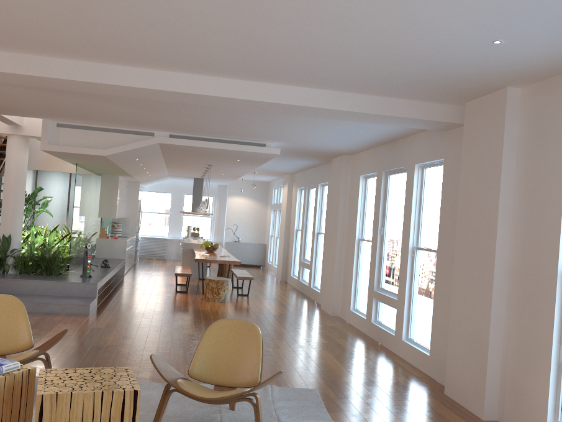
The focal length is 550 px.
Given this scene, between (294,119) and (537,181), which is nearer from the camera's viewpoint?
(537,181)

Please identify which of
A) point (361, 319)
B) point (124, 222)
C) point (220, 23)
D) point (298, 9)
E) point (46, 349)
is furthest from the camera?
point (124, 222)

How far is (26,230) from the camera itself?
38.2 feet

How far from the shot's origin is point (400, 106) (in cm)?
535

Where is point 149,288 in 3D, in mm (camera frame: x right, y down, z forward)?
(-2597, 1526, 10880)

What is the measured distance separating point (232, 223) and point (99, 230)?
5393 mm

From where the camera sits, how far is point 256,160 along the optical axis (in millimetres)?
9381

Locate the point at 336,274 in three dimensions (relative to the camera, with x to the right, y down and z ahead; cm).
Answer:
(94, 107, 927)

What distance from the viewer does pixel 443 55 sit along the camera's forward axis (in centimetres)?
394

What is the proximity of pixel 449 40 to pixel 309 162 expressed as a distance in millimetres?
7228

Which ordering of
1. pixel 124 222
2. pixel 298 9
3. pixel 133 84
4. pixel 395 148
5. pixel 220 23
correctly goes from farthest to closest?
1. pixel 124 222
2. pixel 395 148
3. pixel 133 84
4. pixel 220 23
5. pixel 298 9

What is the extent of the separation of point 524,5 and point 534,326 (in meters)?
2.43

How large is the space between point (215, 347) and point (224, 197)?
1395 cm

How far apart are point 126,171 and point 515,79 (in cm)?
828

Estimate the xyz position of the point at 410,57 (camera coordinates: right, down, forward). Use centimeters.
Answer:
(94, -112, 404)

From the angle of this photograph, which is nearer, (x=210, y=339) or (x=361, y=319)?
(x=210, y=339)

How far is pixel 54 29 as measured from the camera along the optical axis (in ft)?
13.1

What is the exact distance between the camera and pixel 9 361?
10.9ft

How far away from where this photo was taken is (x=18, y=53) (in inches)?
185

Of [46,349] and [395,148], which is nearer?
[46,349]

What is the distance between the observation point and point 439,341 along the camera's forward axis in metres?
5.72

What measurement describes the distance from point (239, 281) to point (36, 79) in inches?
348

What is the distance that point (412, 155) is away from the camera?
677 centimetres
